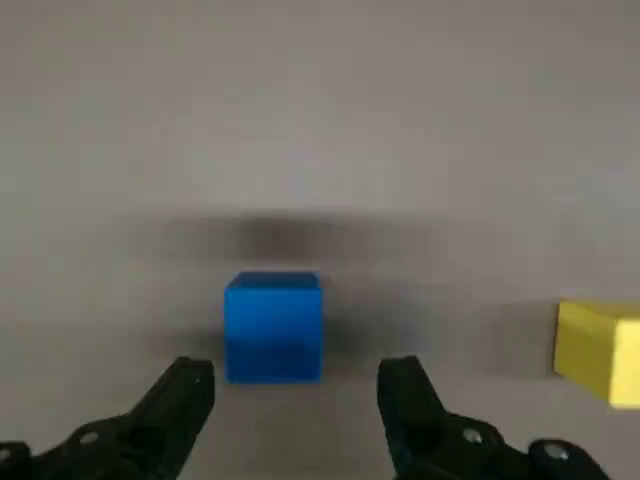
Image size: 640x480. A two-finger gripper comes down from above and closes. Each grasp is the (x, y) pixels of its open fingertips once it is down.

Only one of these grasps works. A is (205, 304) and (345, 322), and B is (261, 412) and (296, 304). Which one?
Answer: A

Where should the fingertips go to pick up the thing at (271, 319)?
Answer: [[214, 318], [336, 319]]

